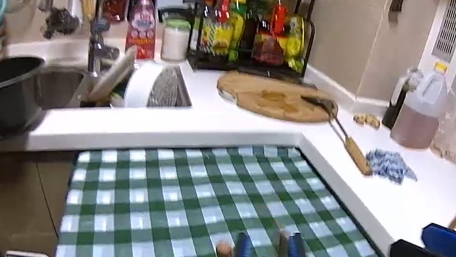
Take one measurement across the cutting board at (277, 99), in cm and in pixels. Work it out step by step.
Actual size: about 28.6 cm
Opposite edges: (217, 87), (322, 108)
Apparent size = sqrt((322 - 217)^2 + (108 - 87)^2) = 107 px
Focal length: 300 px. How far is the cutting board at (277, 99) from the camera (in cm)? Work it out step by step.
Depth = focal length * actual size / apparent size = 300 * 28.6 / 107 = 80.2 cm
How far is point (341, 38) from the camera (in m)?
0.86
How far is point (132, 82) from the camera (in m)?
0.63
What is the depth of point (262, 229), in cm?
46.2
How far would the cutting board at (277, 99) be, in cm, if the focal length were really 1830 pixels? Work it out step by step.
Depth = focal length * actual size / apparent size = 1830 * 28.6 / 107 = 489.1 cm
